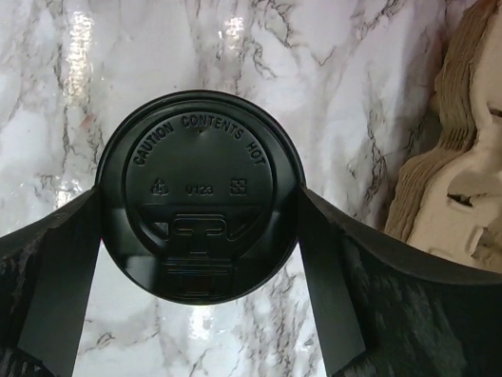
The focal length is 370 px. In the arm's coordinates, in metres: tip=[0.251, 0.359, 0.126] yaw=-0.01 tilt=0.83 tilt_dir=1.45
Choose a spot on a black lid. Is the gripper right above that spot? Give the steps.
Black lid: pixel (200, 176)
Where the gripper would land: (199, 199)
Offset right in the picture ≈ 0.000 m
Offset up in the picture ≈ 0.009 m
Picture right, in the arm's axes = (cos(yaw), sin(yaw)) = (cos(-0.01), sin(-0.01)) = (1.000, -0.010)
Picture up, in the arm's axes = (-sin(yaw), cos(yaw)) = (0.010, 1.000)
Move = offset right × picture right + offset up × picture up = 0.000 × (1.000, -0.010) + 0.009 × (0.010, 1.000) = (0.000, 0.009) m
New position = tip + move = (0.251, 0.359) + (0.000, 0.009) = (0.251, 0.368) m
Distance to move = √(0.000² + 0.009²) = 0.009 m
Lined up (within 0.02 m)? 0.009 < 0.02, so yes
